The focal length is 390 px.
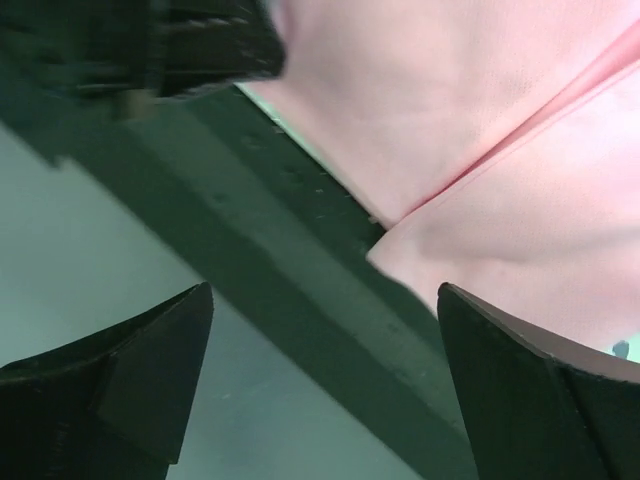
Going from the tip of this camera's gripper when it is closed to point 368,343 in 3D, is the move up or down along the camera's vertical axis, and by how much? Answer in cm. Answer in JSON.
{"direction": "down", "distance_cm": 3.9}

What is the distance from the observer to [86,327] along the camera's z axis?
1.019ft

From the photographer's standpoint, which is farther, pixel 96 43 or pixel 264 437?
pixel 264 437

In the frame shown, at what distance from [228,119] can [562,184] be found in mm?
163

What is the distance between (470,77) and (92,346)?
16.6 centimetres

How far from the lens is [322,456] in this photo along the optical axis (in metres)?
0.29

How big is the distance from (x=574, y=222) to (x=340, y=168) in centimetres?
11.1

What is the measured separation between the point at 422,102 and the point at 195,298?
12.6 cm

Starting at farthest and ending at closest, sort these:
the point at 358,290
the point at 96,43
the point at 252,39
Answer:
the point at 358,290 → the point at 252,39 → the point at 96,43

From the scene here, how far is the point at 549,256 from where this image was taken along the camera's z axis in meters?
0.18

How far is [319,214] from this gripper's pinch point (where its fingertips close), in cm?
7.0

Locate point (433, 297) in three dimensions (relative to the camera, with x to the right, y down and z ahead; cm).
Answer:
(5.6, 2.7, 20.7)

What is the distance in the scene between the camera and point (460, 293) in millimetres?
131

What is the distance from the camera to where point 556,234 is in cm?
18.0

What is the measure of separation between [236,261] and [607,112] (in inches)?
7.69

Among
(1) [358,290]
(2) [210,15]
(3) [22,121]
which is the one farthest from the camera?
(3) [22,121]

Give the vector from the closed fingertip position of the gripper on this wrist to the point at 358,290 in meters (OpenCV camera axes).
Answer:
(0.018, 0.007, 0.072)

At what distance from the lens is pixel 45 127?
241 millimetres

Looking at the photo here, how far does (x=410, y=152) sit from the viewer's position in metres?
0.18

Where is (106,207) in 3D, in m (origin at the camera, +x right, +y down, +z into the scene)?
(-0.143, -0.025, 0.252)

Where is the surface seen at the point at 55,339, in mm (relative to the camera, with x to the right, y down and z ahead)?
(-231, 79, 330)

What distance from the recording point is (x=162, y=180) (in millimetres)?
230

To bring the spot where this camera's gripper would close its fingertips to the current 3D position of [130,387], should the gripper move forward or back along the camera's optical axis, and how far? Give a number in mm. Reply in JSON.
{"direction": "back", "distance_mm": 62}

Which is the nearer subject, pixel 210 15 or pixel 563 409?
pixel 563 409

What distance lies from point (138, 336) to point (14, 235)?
0.917 ft

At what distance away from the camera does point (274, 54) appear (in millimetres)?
170

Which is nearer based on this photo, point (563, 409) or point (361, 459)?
point (563, 409)
